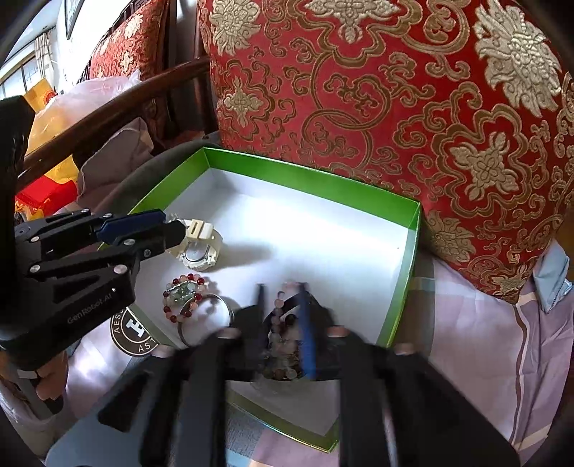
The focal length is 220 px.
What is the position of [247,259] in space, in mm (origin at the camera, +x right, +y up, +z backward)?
(-41, -29, -243)

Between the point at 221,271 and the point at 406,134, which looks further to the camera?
the point at 221,271

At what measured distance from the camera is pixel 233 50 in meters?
0.15

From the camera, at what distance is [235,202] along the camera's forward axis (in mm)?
301

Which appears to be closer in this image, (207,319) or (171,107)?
(207,319)

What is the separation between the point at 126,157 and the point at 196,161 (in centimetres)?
10.5

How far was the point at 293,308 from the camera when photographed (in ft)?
0.42

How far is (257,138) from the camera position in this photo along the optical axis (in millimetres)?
222

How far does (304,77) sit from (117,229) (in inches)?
7.04

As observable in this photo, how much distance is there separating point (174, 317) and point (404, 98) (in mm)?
274

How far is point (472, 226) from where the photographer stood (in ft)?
0.45

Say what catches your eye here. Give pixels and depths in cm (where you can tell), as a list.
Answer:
- green box (402, 287): 13.9 cm
- pale pink bead bracelet (280, 334)
- red bead bracelet (183, 298)
- white watch (199, 248)

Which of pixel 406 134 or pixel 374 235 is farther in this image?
pixel 374 235

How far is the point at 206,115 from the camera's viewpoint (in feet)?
1.43

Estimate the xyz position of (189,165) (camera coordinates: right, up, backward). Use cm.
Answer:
(-12.5, 9.2, -26.4)

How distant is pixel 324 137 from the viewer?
0.17 meters

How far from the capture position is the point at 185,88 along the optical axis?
40.8cm

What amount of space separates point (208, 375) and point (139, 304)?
22.0 cm
